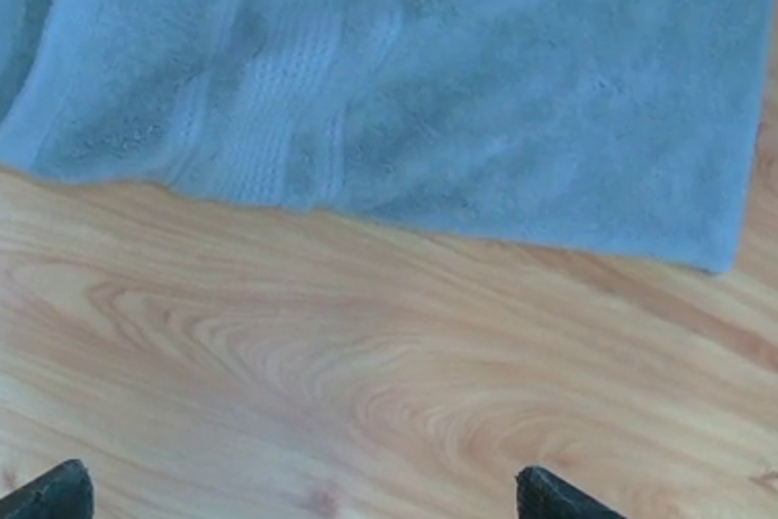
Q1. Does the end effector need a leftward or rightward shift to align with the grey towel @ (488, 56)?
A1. It's right for the grey towel.

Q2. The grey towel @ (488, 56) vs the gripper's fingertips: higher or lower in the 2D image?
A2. The grey towel @ (488, 56) is higher in the 2D image.

